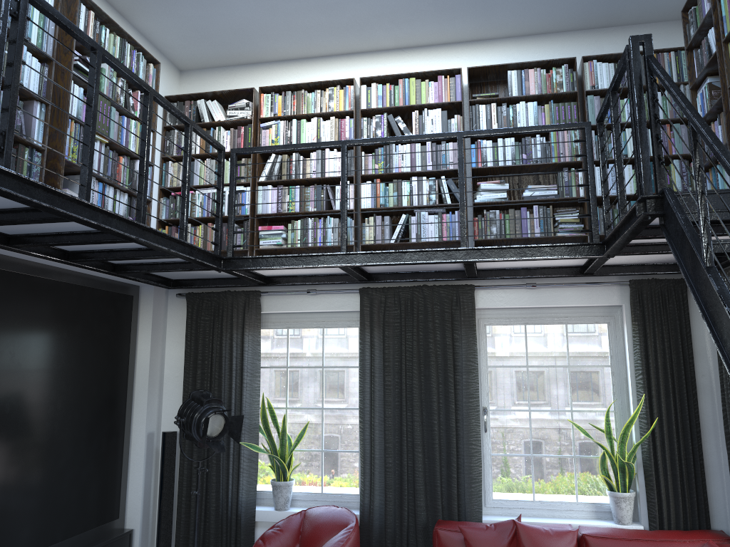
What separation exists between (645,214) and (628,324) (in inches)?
84.7

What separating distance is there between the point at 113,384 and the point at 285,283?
61.5 inches

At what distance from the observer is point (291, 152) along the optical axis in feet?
18.0

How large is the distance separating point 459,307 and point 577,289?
0.93 m

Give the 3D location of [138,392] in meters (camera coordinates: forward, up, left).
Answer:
(5.26, -1.21, 1.88)

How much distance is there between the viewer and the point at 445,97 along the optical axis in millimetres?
5180

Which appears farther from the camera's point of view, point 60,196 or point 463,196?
point 463,196

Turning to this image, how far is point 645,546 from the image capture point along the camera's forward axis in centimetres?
418

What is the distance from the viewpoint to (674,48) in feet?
15.9

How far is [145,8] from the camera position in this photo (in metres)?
4.98

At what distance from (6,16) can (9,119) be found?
426mm

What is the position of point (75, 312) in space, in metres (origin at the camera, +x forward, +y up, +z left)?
(4.55, -0.46, 2.09)

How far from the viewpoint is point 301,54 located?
5728 mm

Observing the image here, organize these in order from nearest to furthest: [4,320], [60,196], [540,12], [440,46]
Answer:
[60,196] < [4,320] < [540,12] < [440,46]

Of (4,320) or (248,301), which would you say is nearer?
(4,320)

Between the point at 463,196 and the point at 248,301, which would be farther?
the point at 248,301

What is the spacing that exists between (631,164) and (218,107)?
349 cm

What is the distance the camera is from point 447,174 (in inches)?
203

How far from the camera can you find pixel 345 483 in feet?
17.0

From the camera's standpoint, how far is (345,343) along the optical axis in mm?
5389

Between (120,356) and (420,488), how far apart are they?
2585 mm

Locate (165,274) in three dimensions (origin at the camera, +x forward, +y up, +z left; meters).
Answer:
(5.29, -0.22, 1.67)

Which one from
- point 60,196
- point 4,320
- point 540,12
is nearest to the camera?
point 60,196
